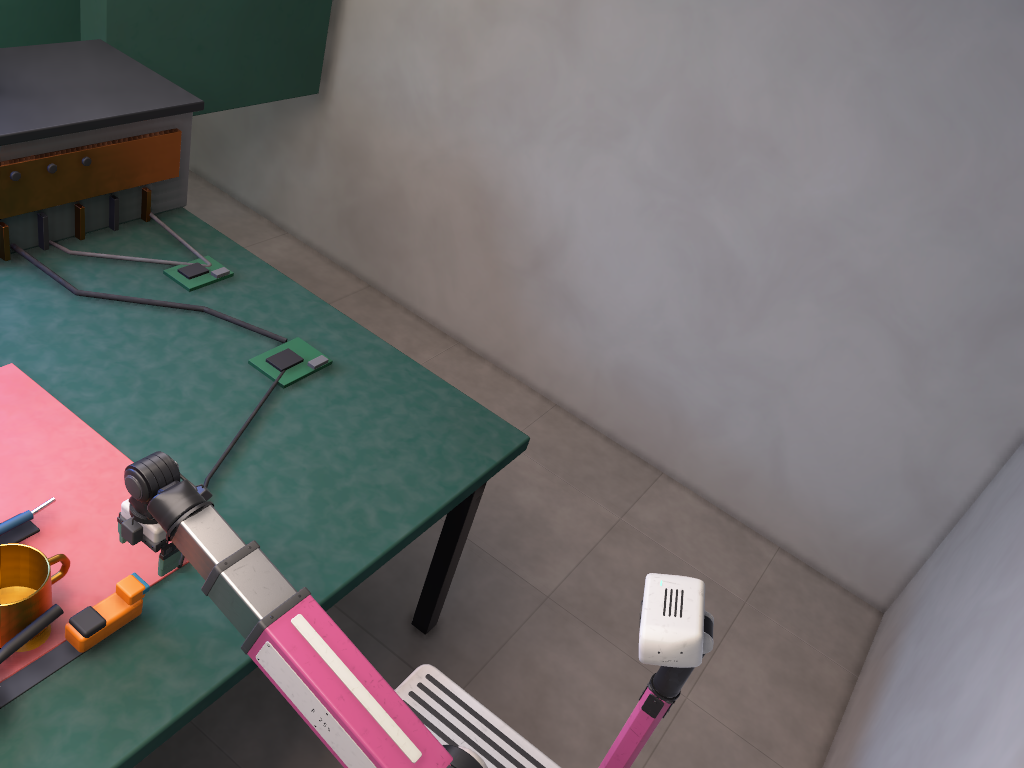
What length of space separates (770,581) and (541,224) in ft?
5.454

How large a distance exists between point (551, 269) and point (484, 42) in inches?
36.19

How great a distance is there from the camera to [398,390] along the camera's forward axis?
240.3 centimetres

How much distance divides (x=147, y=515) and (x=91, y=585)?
0.286 m

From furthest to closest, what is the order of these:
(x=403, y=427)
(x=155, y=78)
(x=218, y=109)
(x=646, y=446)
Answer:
(x=646, y=446) > (x=218, y=109) > (x=155, y=78) > (x=403, y=427)

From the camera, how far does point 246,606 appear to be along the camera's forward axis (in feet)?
4.651

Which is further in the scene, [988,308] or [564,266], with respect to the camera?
[564,266]

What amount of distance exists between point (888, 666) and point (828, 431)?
0.865m

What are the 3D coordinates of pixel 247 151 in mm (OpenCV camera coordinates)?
(-1304, -1146, 4399)

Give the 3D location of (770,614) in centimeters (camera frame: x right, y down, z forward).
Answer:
(94.6, 84.4, 326.7)

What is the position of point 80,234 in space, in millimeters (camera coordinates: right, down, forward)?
(-1221, -423, 2526)

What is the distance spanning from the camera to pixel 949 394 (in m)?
2.993

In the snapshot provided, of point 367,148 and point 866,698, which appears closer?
point 866,698

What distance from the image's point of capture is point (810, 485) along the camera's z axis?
3.404 m

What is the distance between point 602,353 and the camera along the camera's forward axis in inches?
145.59

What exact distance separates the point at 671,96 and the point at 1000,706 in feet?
7.250

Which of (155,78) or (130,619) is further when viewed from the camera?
(155,78)

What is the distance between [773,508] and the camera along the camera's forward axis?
353.0 centimetres

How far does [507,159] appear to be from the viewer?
11.797ft

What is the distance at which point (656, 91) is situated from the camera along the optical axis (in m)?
3.153

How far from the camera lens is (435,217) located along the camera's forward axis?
3910 millimetres

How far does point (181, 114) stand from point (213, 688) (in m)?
1.748

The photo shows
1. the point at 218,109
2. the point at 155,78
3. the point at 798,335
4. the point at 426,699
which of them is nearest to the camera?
the point at 426,699
